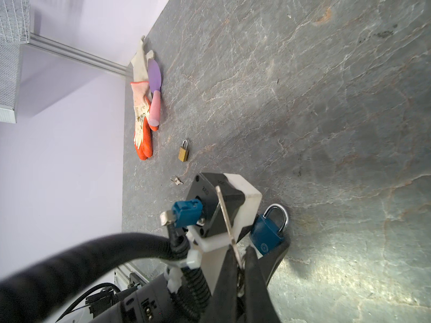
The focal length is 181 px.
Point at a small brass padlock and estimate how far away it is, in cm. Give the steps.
Location: (183, 152)
Edges: (182, 161), (186, 139)
Apparent size = √((186 − 182)² + (161 − 139)²) = 22 px
Actual size ≈ 4.7 cm
Depth = focal length × actual size ÷ apparent size = 181 × 4.7 ÷ 22 = 38.7 cm
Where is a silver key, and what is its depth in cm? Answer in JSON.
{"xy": [226, 218], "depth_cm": 11.0}
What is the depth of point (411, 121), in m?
0.146
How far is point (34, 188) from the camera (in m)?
0.593
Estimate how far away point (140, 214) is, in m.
0.568
